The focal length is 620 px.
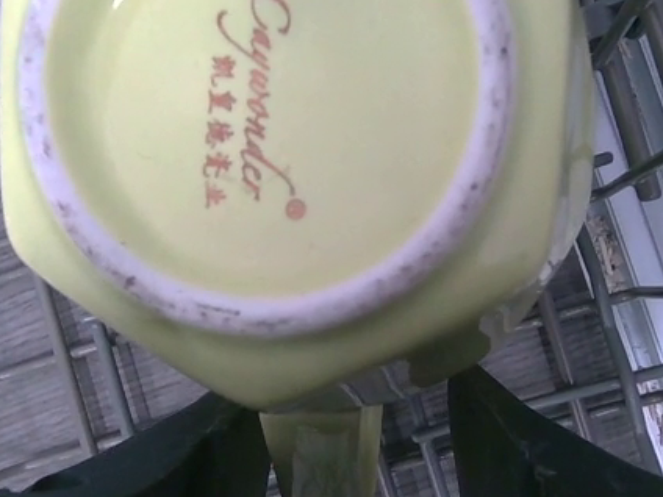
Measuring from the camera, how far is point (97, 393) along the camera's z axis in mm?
190

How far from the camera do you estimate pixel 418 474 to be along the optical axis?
17.1 cm

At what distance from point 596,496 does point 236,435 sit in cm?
6.3

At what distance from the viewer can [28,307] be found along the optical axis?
0.195 m

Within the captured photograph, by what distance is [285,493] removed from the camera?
0.422 feet

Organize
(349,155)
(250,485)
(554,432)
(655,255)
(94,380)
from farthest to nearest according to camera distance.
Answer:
(94,380), (655,255), (250,485), (554,432), (349,155)

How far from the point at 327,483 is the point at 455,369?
59 mm

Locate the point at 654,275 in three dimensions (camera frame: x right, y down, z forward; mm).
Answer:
(89, 7, 163)

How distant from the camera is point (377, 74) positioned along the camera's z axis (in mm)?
60

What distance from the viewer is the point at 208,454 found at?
0.292 feet

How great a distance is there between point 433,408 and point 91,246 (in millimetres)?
131

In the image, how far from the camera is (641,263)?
0.538 ft

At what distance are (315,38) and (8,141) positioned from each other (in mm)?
33

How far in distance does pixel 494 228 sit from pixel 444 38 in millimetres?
19

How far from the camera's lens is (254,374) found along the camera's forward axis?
0.218 ft

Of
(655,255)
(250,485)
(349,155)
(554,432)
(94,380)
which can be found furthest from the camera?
(94,380)

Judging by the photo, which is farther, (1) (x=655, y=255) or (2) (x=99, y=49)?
(1) (x=655, y=255)

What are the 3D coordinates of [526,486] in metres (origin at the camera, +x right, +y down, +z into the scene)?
(0.025, 0.031, 0.075)

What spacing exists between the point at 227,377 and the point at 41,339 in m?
0.150

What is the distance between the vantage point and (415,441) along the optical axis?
17.0 centimetres

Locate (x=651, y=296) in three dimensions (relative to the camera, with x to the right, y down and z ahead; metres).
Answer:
(0.080, 0.012, 0.148)

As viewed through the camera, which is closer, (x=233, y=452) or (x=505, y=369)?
(x=233, y=452)

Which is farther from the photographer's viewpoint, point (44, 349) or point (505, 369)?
point (44, 349)
